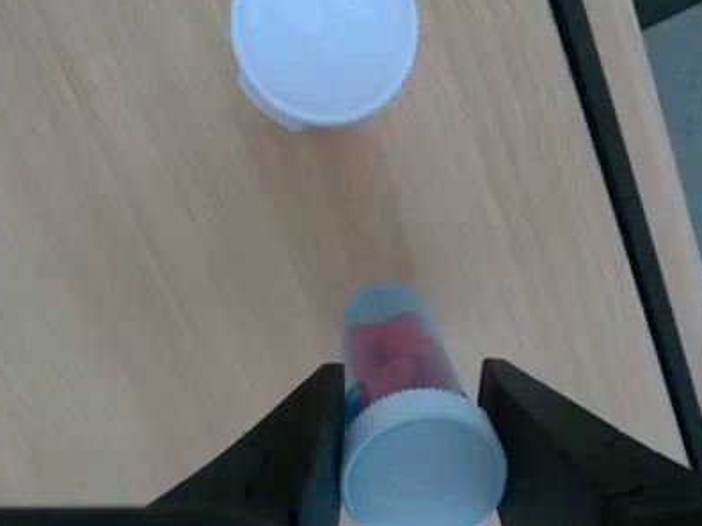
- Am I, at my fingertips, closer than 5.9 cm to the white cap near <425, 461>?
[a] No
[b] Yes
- b
